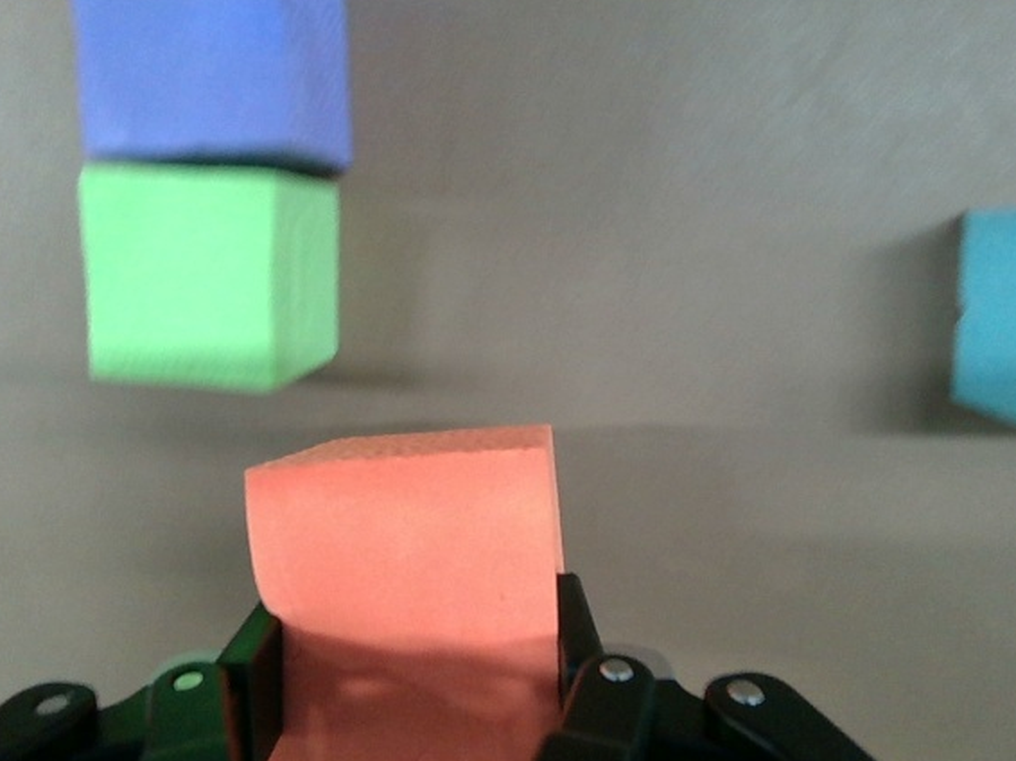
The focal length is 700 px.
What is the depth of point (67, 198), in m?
0.26
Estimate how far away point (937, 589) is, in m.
0.24
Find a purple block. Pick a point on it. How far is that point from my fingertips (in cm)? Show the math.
Where the fingertips would meet: at (427, 602), depth ≈ 16.4 cm
Purple block: at (210, 15), depth ≈ 17.8 cm
Forward = object depth − fingertip depth = 17.8 − 16.4 = 1.4 cm
Right of the fingertips ≈ -5.7 cm
Down from the fingertips ≈ -14.6 cm
Straight-line distance = √(forward² + right² + down²) = √(1.4² + (-5.7)² + (-14.6)²) = 15.7 cm
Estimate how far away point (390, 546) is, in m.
0.13
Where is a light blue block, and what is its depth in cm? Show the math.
Location: (997, 381)
Opposite edges: (998, 210), (998, 417)
Size in the image = 417 − 210 = 207 px
Real size ≈ 6.0 cm
Distance from the camera = focal length × real size ÷ size in the image = 700 × 6.0 ÷ 207 = 20.3 cm
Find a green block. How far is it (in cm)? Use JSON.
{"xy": [210, 261], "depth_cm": 18.7}
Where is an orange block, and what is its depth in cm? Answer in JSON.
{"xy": [406, 551], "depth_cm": 12.8}
